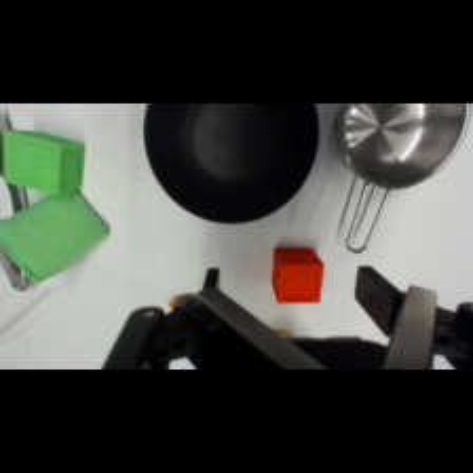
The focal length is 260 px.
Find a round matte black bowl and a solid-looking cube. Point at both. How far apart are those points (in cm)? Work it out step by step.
Round matte black bowl: at (231, 159), depth ~ 31.9 cm
Solid-looking cube: at (298, 273), depth ~ 31.9 cm
Gap in the image plane ~ 16.6 cm
Depth gap = 31.9 - 31.9 = 0.0 cm
Total distance = sqrt(gap in the image plane**2 + depth gap**2) = sqrt(16.6**2 + 0.0**2) = 16.6 cm
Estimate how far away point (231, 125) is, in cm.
30.7
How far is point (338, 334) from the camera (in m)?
0.411
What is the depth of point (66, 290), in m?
0.378
